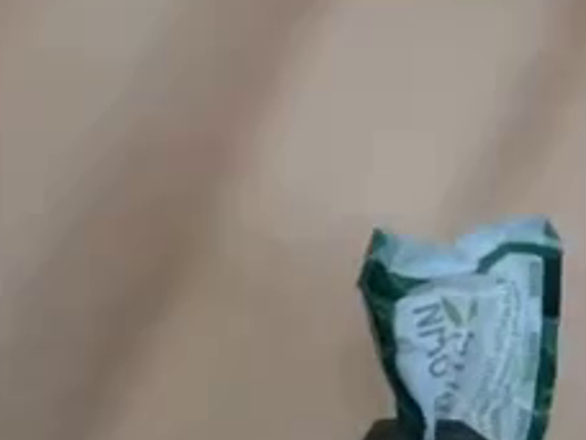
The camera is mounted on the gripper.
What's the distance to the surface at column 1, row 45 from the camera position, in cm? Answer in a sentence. The camera sees the surface at column 1, row 45 at a depth of 14.6 centimetres.
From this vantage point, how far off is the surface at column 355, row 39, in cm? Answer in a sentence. From the lens, the surface at column 355, row 39 is about 15.4 centimetres away.
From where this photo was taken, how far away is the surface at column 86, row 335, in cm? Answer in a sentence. The surface at column 86, row 335 lies at roughly 14.7 centimetres from the camera.
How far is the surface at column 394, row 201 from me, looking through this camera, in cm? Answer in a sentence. The photo places the surface at column 394, row 201 at a depth of 15.4 centimetres.
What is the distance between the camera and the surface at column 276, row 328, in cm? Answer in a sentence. The distance between the lens and the surface at column 276, row 328 is 15.1 centimetres.
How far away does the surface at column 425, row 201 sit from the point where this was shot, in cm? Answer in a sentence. The surface at column 425, row 201 is at a depth of 15.5 centimetres.
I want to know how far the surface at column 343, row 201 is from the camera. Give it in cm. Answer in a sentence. The range from the camera to the surface at column 343, row 201 is 15.3 centimetres.
